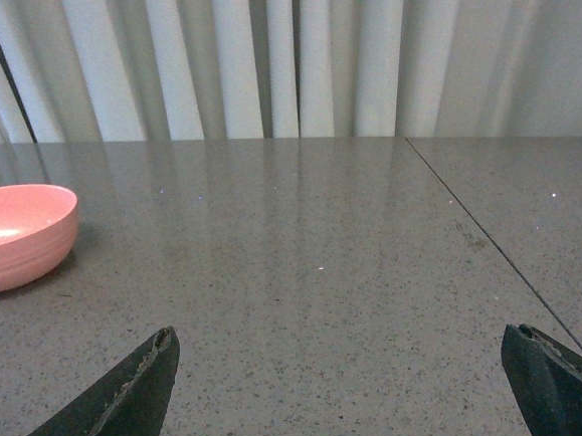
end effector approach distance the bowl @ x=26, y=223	269 mm
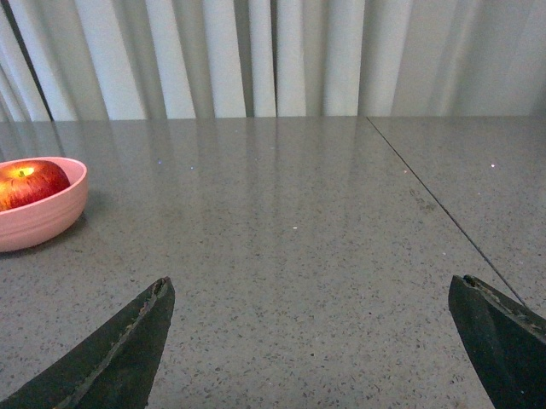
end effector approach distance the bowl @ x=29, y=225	170 mm
